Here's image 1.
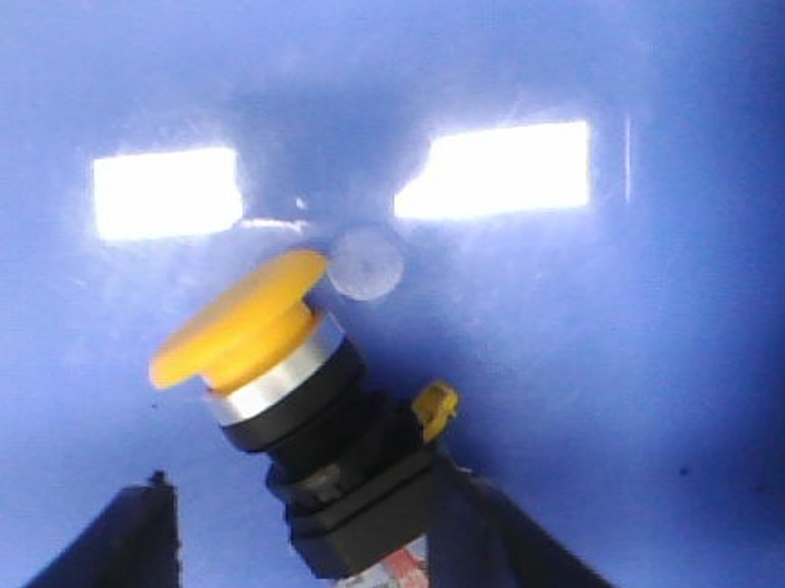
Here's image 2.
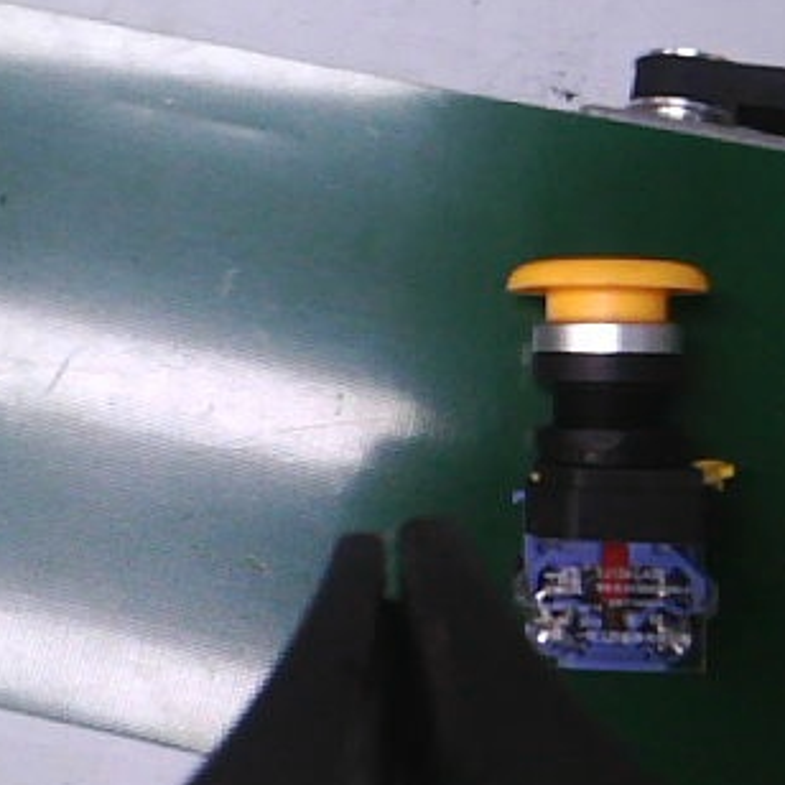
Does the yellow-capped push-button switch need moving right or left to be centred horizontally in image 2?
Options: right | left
left
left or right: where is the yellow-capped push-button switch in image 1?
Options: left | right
left
